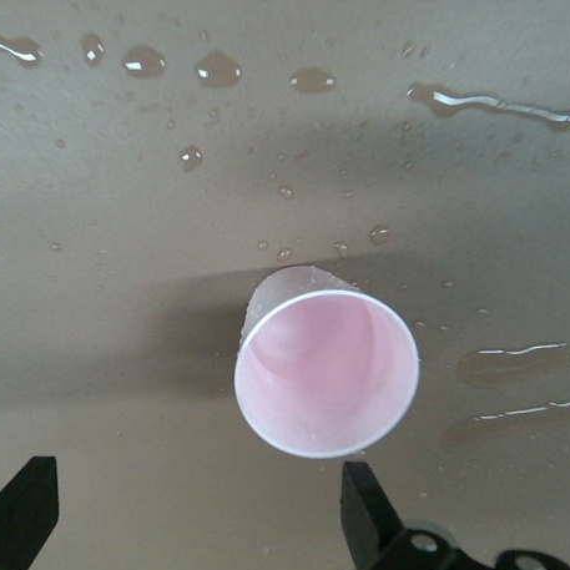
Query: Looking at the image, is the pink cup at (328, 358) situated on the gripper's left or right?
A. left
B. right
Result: B. right
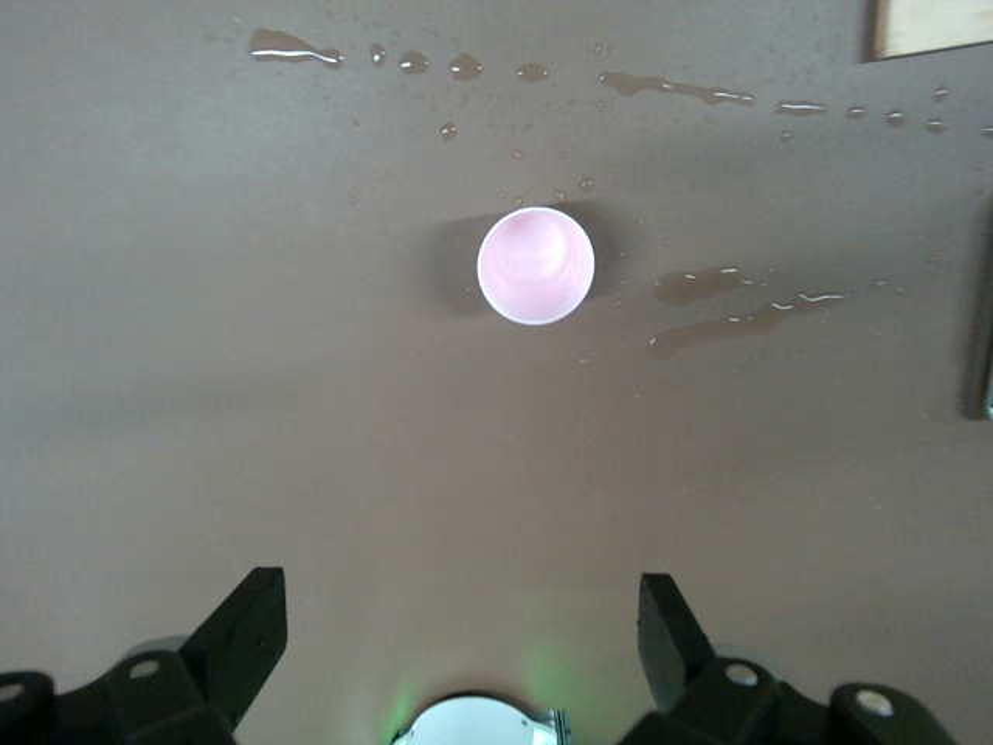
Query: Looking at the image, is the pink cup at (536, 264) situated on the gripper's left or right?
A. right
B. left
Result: A. right
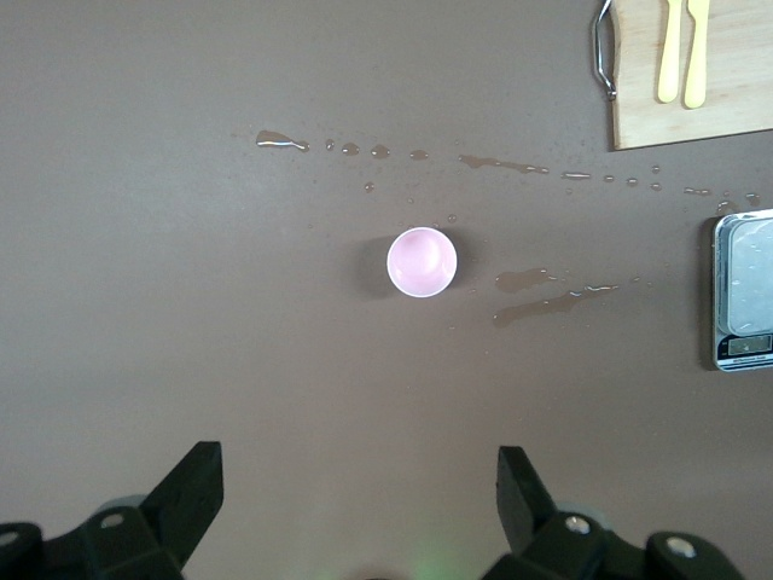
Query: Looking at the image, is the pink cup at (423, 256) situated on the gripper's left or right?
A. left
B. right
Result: B. right
